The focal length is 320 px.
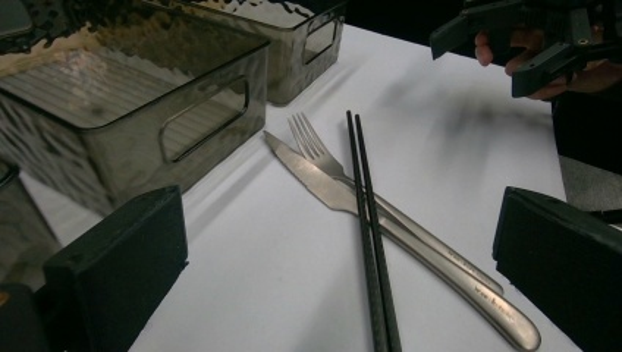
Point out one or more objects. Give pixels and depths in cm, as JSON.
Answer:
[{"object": "chopsticks", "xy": [370, 233], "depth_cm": 21.2}]

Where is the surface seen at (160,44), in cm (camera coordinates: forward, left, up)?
(30.4, 14.5, 12.6)

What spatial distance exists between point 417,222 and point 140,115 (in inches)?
7.39

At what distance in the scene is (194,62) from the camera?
0.295 m

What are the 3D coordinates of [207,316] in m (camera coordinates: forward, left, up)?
(0.165, 0.054, -0.073)

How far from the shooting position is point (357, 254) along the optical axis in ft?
0.666

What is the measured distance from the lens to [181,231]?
8.5 cm

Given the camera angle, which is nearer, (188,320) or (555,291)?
(555,291)

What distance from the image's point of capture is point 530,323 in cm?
17.4

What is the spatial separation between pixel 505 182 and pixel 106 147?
29.3cm

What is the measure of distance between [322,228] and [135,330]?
0.155 meters

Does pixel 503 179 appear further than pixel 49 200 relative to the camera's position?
Yes

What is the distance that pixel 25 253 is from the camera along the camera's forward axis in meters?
0.136

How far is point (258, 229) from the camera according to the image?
20.9 cm

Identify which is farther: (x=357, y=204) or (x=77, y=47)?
(x=77, y=47)

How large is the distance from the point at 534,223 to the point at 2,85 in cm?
40.7

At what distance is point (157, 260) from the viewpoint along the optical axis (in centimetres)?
7.4

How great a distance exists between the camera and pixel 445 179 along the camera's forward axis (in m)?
0.267
